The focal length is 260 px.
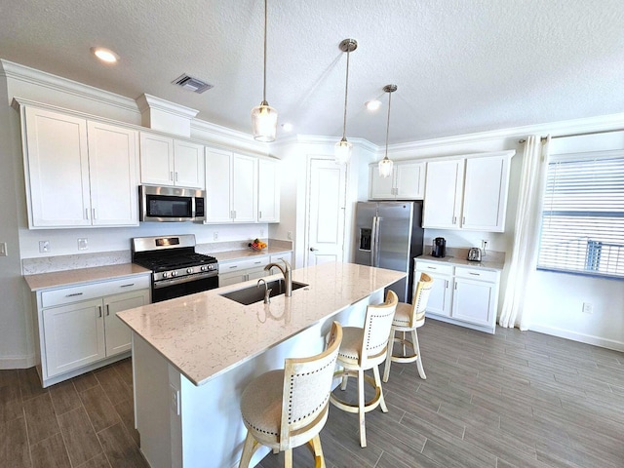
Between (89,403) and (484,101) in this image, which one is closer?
(89,403)

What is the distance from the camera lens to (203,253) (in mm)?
3840

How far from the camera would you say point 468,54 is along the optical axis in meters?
1.99

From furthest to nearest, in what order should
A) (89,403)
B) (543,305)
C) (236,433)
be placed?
(543,305) > (89,403) > (236,433)

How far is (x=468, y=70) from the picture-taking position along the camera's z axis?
2213 mm

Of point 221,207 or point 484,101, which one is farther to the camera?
point 221,207

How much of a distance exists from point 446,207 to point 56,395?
4.85 metres

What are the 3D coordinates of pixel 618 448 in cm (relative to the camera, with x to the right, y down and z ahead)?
(215, 150, 182)

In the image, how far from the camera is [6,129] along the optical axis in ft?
7.70

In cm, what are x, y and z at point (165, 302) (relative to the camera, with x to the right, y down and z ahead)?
(-100, 47, 178)

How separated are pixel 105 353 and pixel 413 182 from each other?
4.48 meters

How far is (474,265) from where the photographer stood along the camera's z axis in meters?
3.53

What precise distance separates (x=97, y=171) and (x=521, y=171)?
515cm

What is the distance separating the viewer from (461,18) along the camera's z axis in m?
1.63

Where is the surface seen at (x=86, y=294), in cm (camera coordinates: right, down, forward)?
(-205, 55, 236)

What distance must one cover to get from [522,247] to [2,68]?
5.93 m

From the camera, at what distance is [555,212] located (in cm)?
345

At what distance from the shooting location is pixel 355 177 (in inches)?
174

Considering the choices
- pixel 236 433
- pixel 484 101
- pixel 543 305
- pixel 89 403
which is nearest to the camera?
pixel 236 433

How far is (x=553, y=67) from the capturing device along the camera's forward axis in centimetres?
213

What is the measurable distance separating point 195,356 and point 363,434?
4.42ft

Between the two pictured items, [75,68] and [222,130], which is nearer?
[75,68]

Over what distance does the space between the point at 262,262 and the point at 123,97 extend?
8.64 ft
